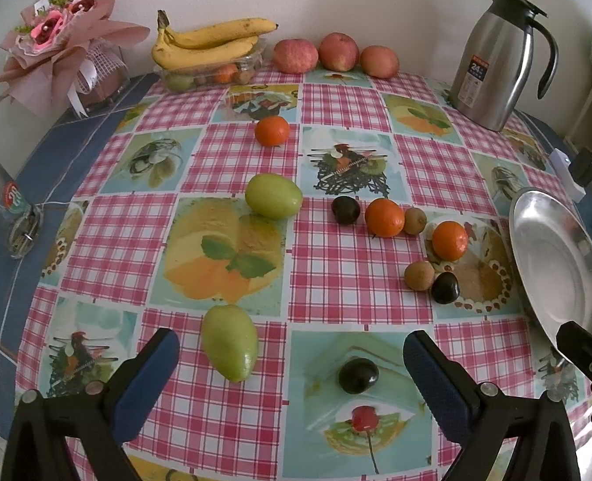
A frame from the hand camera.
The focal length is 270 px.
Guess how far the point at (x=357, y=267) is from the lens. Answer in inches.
8.6
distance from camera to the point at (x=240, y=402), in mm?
160
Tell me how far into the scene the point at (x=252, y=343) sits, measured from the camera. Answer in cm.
16.0
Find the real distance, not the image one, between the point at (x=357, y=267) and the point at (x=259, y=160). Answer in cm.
15.6
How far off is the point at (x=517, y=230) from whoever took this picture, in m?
0.241
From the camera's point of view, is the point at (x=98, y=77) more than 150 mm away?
Yes
